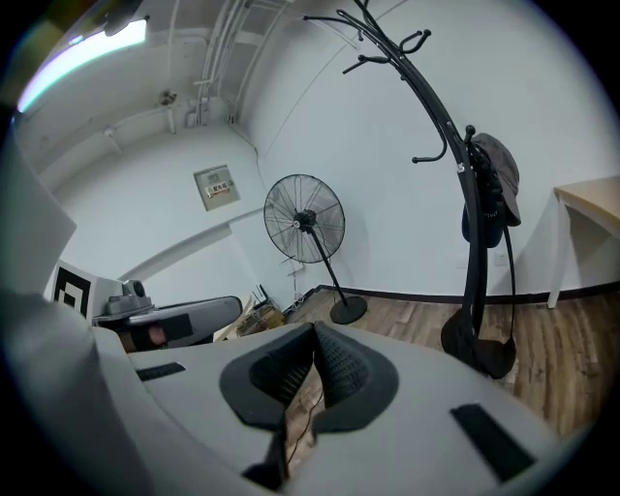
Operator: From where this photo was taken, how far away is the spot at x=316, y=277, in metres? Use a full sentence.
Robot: The depth of the spot at x=316, y=277 is 2.39 m.
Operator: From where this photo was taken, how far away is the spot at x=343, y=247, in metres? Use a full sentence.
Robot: The depth of the spot at x=343, y=247 is 1.63 m.
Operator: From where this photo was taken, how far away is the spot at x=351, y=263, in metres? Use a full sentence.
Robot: The depth of the spot at x=351, y=263 is 1.65 m.
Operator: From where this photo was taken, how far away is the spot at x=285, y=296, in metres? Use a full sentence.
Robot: The depth of the spot at x=285, y=296 is 2.12 m.
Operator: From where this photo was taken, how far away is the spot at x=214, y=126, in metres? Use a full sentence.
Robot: The depth of the spot at x=214, y=126 is 1.71 m.
